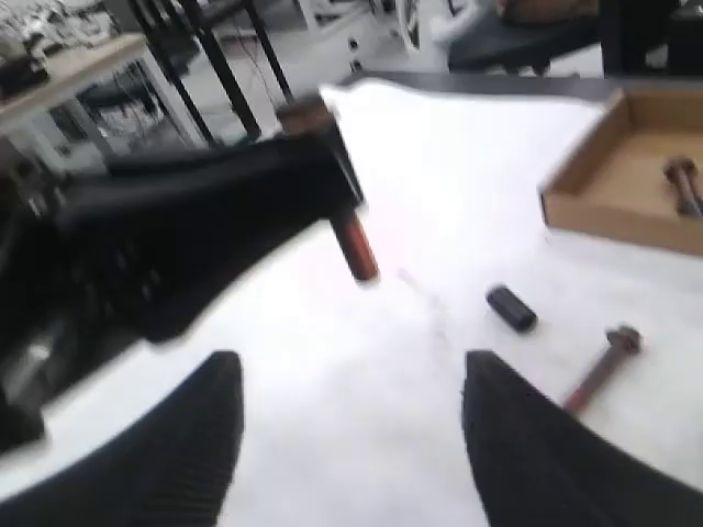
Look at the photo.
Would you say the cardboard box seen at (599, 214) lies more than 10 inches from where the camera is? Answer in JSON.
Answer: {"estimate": true}
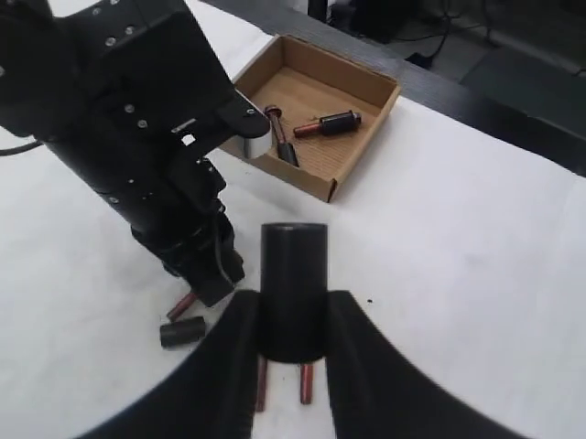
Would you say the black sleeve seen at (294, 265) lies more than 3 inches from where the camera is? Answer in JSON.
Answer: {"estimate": true}
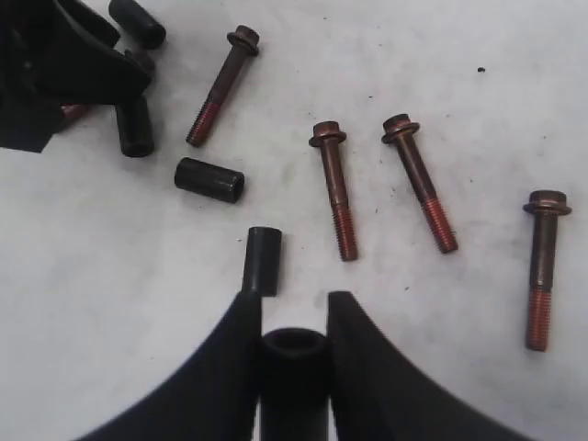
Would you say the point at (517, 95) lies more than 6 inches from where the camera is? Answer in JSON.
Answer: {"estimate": true}
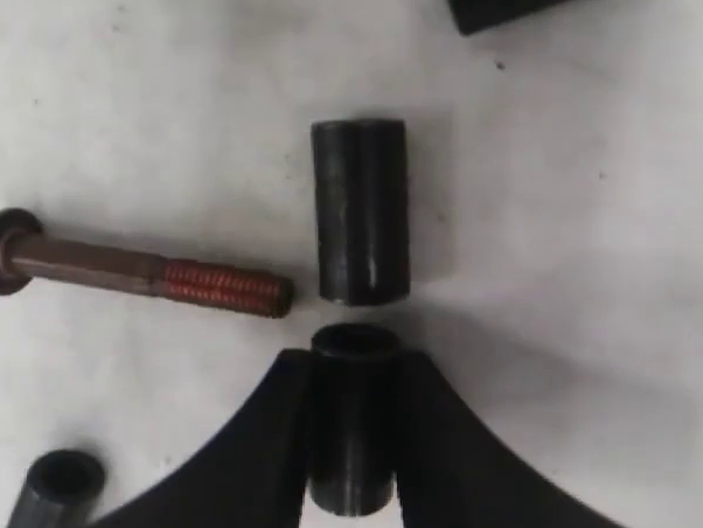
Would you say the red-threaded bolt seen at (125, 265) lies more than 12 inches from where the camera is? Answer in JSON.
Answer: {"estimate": false}
